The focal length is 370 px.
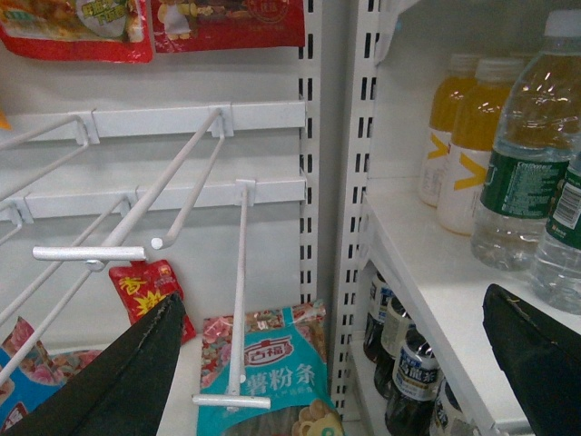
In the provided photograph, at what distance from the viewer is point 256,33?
35.4cm

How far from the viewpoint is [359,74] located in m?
0.45

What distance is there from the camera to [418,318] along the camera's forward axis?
0.36 m

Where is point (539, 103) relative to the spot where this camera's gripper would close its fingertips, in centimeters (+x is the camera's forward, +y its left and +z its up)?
(19.5, -18.7, 12.4)

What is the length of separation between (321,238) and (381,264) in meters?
0.14

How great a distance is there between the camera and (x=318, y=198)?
542 mm

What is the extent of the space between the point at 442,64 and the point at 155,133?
35.7 centimetres

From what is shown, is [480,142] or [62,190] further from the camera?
[62,190]

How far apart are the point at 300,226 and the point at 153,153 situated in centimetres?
22.8

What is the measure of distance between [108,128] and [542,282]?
46.9 cm

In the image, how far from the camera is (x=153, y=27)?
14.11 inches

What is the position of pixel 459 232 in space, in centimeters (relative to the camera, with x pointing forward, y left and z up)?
(42.7, -18.8, -0.7)

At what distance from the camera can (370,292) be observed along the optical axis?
0.59 m

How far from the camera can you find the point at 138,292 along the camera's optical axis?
54.9 cm

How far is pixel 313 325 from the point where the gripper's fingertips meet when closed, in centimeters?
50.4

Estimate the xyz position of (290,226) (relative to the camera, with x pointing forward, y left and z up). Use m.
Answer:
(0.550, 0.014, 0.000)

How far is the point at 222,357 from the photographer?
1.815 feet

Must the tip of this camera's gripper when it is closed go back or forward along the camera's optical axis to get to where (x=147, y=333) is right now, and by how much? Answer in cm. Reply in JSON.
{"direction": "back", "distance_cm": 2.0}

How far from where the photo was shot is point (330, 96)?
0.48m

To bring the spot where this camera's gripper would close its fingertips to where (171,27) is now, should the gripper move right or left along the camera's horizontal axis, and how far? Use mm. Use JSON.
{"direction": "left", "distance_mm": 135}

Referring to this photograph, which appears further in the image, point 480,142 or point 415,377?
point 415,377

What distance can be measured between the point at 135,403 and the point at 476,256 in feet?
1.27

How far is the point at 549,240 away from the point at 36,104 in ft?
1.76

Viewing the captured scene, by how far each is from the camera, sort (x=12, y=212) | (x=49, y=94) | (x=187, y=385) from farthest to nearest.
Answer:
(x=187, y=385), (x=12, y=212), (x=49, y=94)

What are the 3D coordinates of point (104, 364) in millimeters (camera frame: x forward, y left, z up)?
(72, 39, -27)

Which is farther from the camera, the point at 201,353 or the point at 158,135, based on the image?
the point at 201,353

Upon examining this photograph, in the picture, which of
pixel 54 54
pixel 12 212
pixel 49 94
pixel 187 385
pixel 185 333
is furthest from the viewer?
pixel 185 333
